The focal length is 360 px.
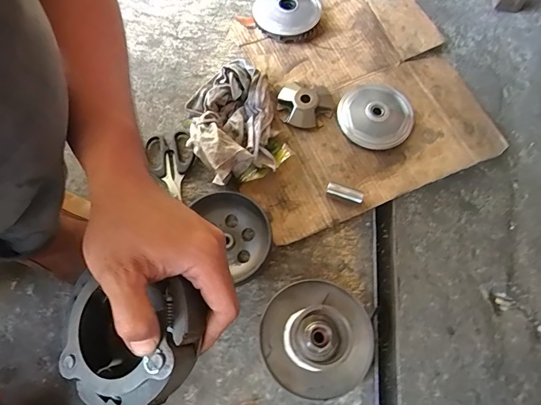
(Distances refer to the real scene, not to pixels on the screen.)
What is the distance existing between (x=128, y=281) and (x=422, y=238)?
0.42 metres

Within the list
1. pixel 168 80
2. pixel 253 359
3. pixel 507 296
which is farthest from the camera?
pixel 168 80

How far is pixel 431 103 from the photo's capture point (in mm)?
582

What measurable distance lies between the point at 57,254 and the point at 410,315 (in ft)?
1.45

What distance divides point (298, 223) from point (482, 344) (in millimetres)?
291

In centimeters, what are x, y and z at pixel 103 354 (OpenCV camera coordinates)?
(-12.8, 11.7, 27.7)

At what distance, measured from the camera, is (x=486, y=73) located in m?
0.67

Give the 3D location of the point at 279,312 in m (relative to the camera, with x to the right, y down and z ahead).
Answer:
(0.011, 0.137, 0.450)

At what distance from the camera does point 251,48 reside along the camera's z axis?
626 millimetres

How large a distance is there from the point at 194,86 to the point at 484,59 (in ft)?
1.75

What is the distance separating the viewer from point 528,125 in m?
0.64

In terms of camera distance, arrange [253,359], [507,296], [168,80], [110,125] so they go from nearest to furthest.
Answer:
[110,125] → [253,359] → [507,296] → [168,80]

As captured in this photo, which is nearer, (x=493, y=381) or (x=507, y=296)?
(x=493, y=381)

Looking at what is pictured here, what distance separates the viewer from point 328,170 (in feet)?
1.77

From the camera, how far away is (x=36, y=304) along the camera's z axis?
481mm

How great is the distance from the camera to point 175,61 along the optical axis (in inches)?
24.64

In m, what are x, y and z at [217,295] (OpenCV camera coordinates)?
(-0.036, 0.063, 0.247)

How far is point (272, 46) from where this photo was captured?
24.71 inches

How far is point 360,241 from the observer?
50.6 centimetres

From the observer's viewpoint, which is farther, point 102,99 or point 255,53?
point 255,53

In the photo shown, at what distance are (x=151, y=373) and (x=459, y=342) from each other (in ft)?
1.35

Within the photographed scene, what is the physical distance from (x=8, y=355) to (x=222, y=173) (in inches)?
14.12

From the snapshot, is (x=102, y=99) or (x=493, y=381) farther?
(x=493, y=381)
